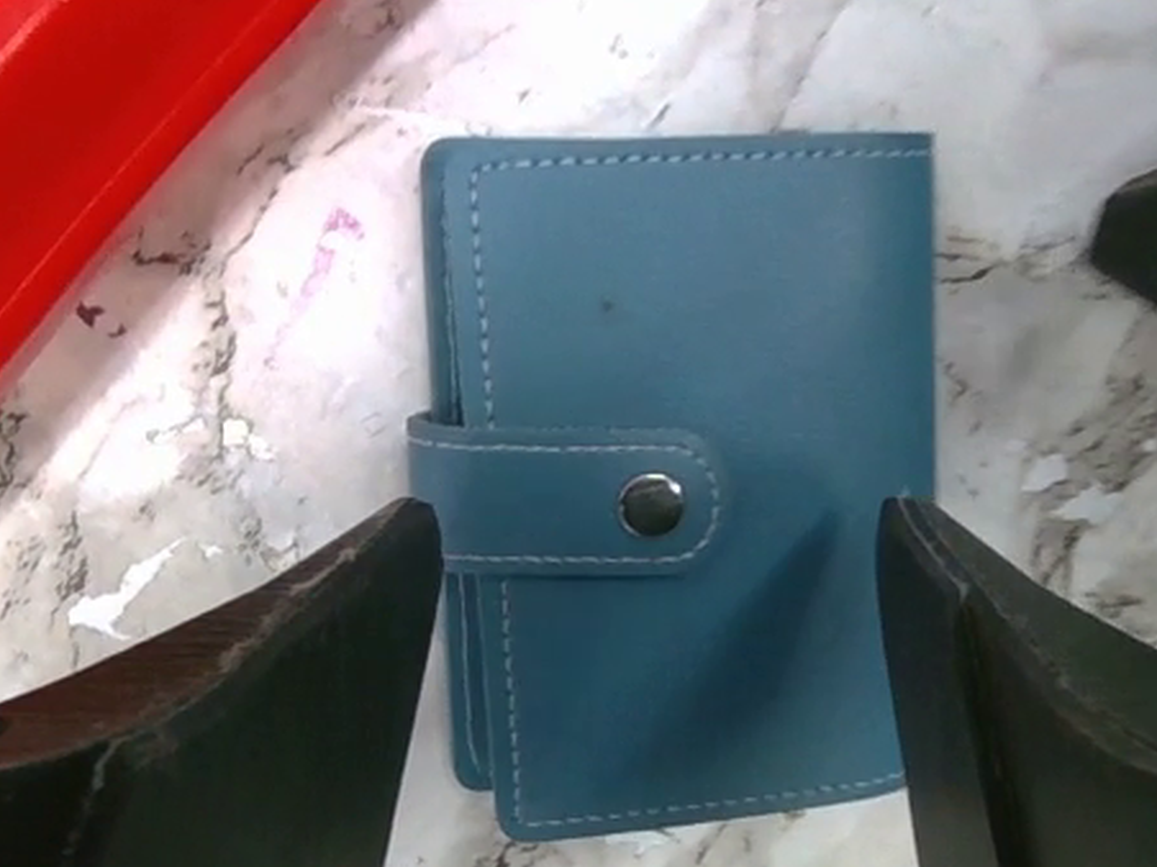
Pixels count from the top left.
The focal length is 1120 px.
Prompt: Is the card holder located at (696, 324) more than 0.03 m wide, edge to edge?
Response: Yep.

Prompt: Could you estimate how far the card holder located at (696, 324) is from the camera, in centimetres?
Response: Approx. 15.9 cm.

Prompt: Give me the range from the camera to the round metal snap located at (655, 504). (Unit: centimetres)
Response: Approx. 15.9 cm.

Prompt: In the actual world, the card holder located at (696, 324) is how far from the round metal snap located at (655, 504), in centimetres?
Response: Approx. 2.6 cm.

